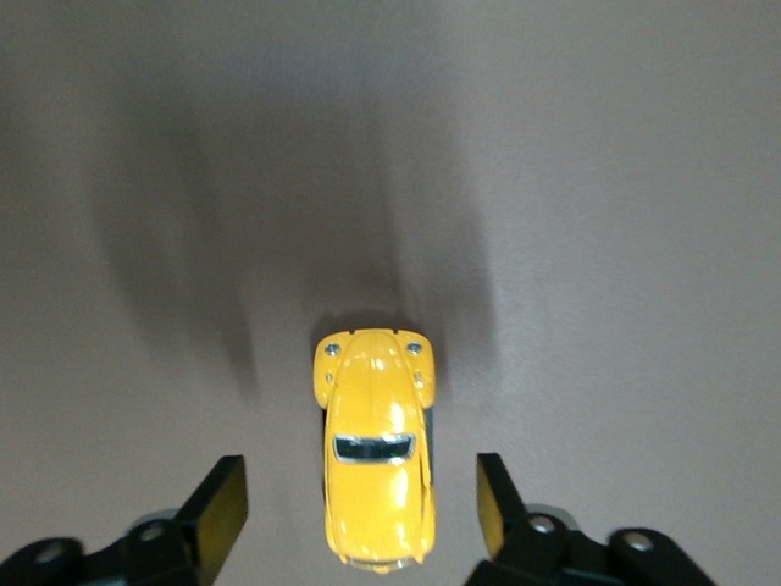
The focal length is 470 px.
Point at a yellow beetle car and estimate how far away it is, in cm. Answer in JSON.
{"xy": [375, 381], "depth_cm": 15.4}
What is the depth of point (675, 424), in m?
0.205
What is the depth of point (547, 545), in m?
0.101
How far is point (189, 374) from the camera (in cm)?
20.2
